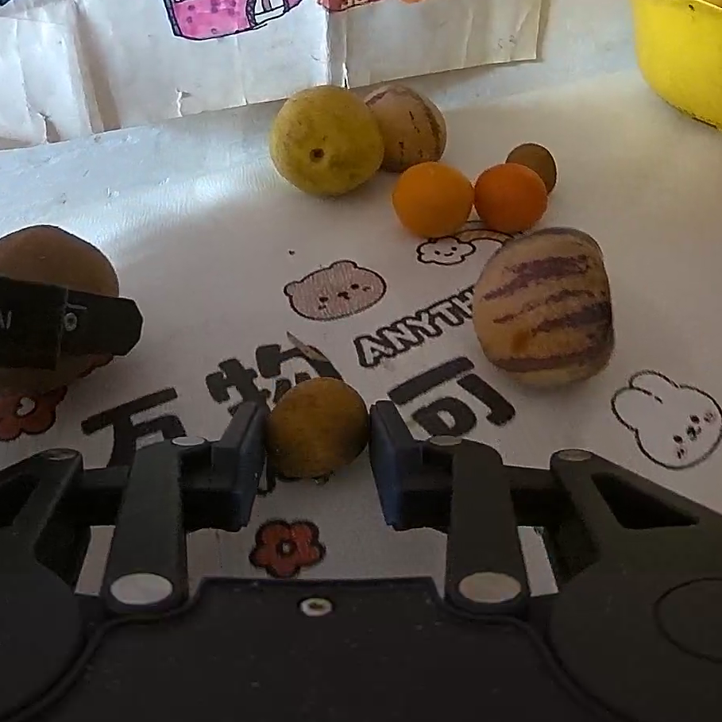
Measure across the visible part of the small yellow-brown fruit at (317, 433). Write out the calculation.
True size ≈ 2.5 cm
Endpoints: (317, 376), (317, 479)
Size in the image = 479 - 376 = 103 px
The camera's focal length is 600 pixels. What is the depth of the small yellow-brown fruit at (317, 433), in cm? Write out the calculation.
Distance from the camera = focal length · true size / size in the image = 600 · 2.5 / 103 = 14.6 cm
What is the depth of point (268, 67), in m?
0.30
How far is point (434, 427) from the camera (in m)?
0.17
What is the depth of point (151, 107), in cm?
27.6
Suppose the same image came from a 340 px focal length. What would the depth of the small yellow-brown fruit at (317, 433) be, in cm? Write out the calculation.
Distance from the camera = focal length · true size / size in the image = 340 · 2.5 / 103 = 8.3 cm
